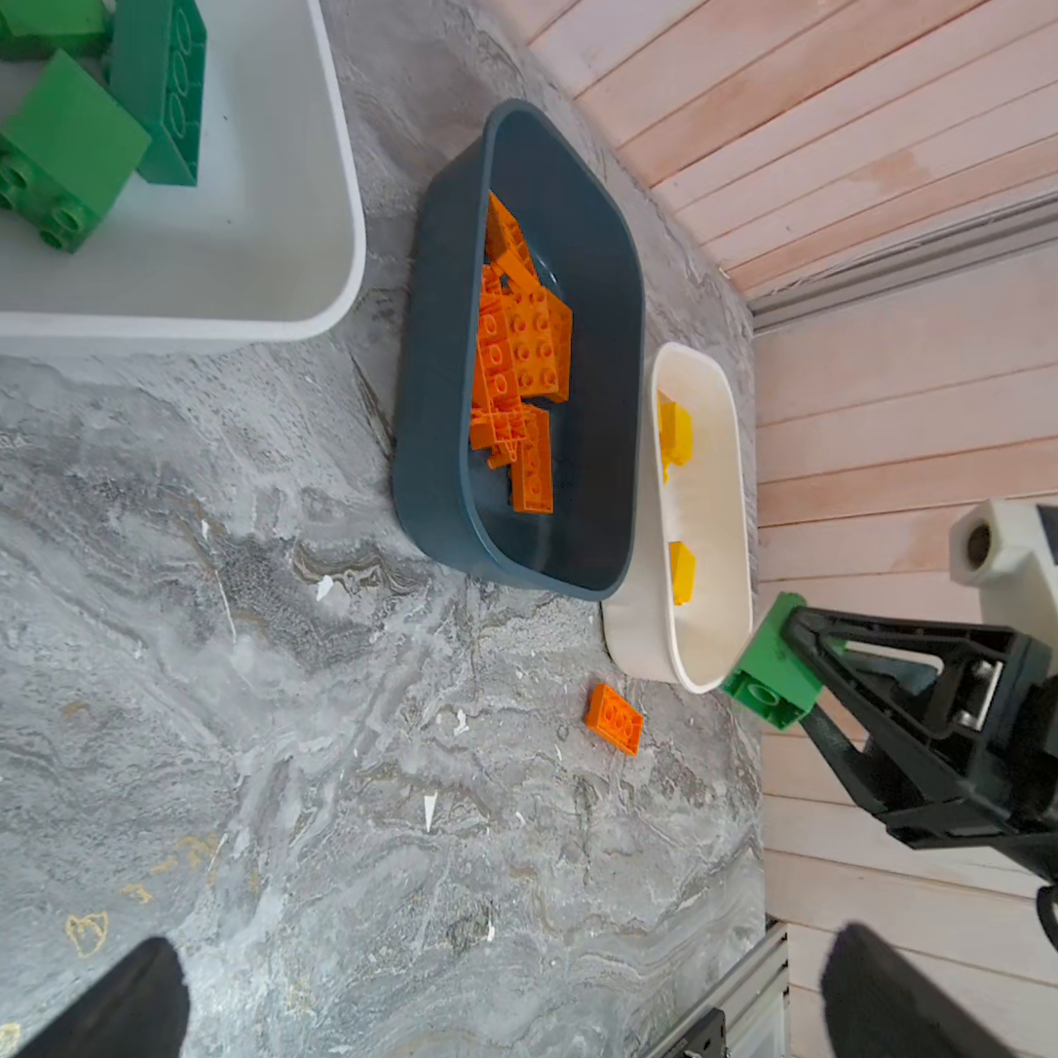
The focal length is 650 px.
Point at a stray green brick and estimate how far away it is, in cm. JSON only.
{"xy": [69, 146], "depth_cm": 21.3}
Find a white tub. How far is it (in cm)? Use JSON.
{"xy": [667, 641], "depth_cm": 46.8}
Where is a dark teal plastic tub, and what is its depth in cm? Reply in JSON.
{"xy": [563, 552], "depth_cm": 43.9}
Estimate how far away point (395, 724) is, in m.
0.348
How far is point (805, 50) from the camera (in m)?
0.520
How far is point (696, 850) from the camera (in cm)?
62.4
